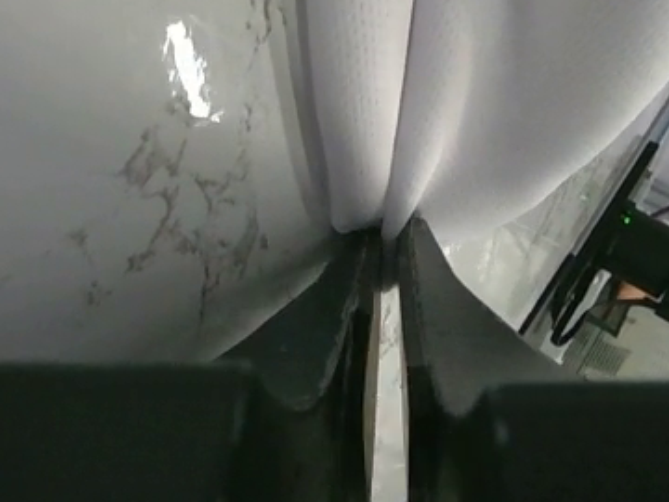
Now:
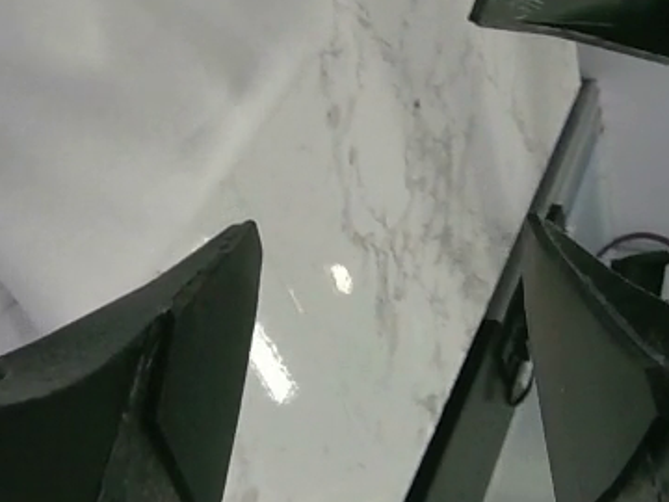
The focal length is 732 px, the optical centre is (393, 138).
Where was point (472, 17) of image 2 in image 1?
moved
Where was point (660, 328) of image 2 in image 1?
on the gripper
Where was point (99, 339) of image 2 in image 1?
on the gripper
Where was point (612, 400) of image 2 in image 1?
on the gripper
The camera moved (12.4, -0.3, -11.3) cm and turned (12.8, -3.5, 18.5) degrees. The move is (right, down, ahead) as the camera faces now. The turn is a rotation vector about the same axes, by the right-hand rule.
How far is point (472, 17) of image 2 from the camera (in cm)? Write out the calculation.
Match in image 1: it moved, so can't triangulate
Depth by eye ≈ 21.9 cm
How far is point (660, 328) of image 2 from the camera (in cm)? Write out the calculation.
Match in image 1: it moves with the camera, so can't triangulate
Depth by eye ≈ 9.1 cm
